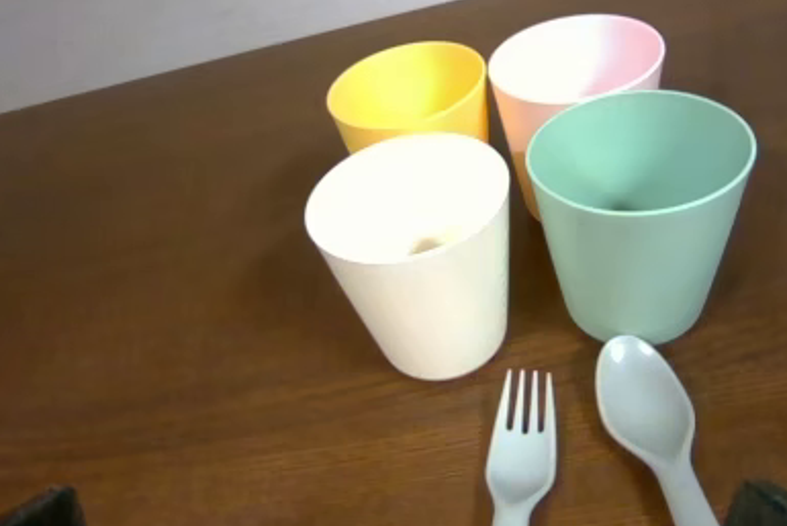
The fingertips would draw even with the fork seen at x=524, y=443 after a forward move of 13.1 cm.
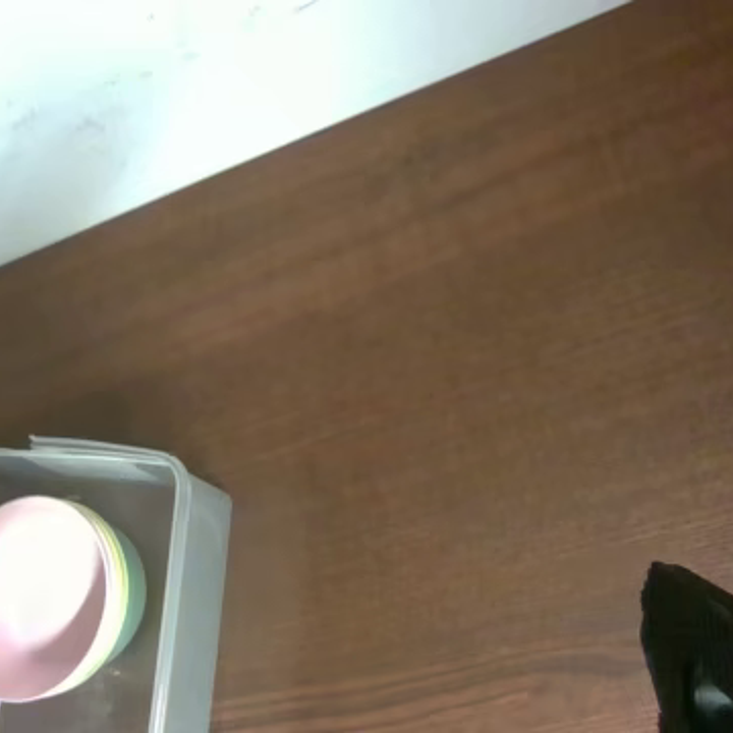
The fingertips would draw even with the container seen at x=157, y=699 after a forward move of 17.5 cm.
